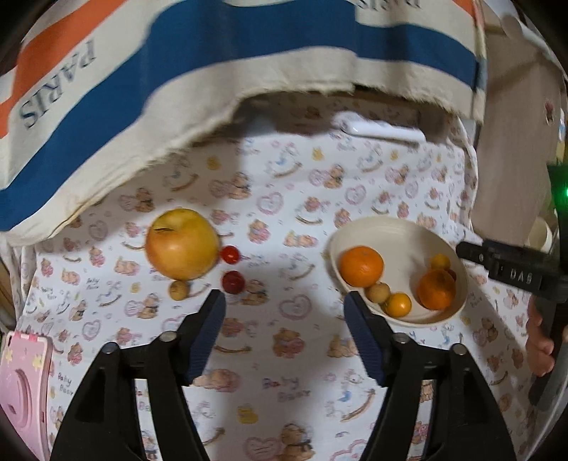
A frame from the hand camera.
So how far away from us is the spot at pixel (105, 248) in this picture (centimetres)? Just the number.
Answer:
25.0
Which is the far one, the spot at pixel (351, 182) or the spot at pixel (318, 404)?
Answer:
spot at pixel (351, 182)
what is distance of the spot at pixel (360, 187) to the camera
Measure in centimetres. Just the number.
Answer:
31.6
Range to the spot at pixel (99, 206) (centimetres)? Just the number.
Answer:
22.4
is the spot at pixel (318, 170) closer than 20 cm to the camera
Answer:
No.
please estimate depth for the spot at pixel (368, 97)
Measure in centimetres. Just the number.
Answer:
36.6
